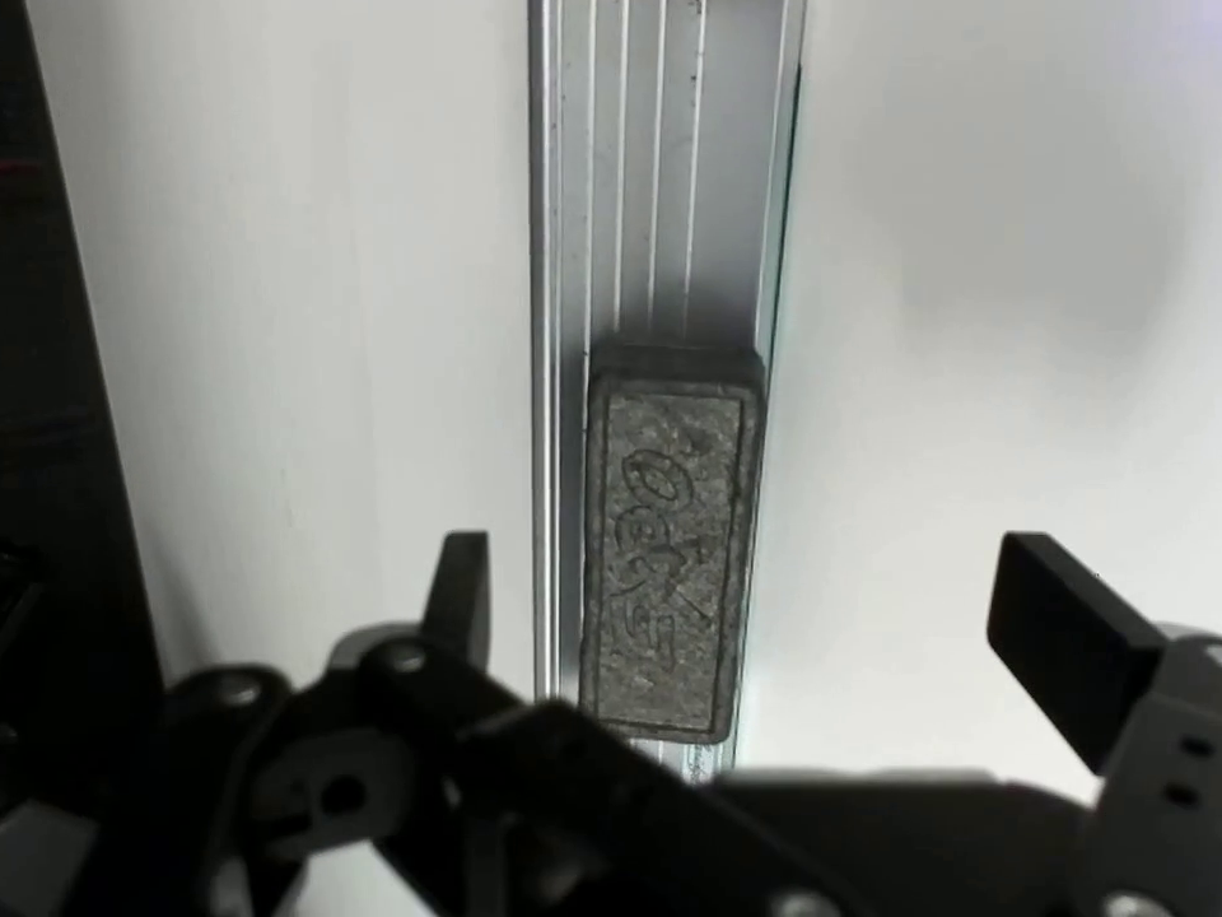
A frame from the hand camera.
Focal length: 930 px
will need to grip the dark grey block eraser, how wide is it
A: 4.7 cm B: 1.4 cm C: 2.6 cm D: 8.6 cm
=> A: 4.7 cm
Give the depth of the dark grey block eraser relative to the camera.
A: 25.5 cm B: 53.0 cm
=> A: 25.5 cm
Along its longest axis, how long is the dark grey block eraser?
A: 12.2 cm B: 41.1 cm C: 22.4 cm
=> A: 12.2 cm
